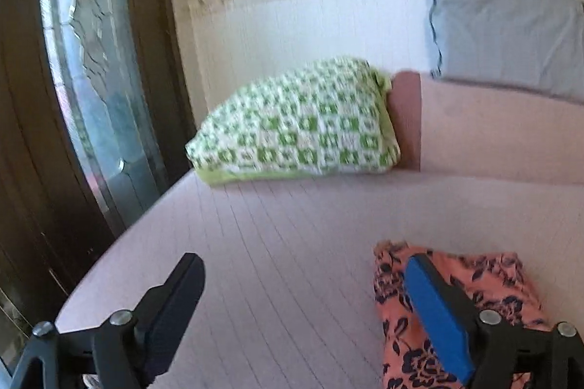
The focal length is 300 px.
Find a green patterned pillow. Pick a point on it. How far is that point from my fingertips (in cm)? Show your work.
Where the fingertips would meet: at (302, 254), depth ≈ 13.1 cm
Green patterned pillow: at (316, 120), depth ≈ 73.6 cm
Ahead = object depth - fingertip depth = 73.6 - 13.1 = 60.5 cm
Right of the fingertips ≈ 3.3 cm
Down from the fingertips ≈ -17.5 cm
Total distance = √(ahead² + right² + down²) = √(60.5² + 3.3² + (-17.5)²) = 63.1 cm
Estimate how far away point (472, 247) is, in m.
0.506
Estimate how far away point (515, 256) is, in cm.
39.1
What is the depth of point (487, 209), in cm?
60.2
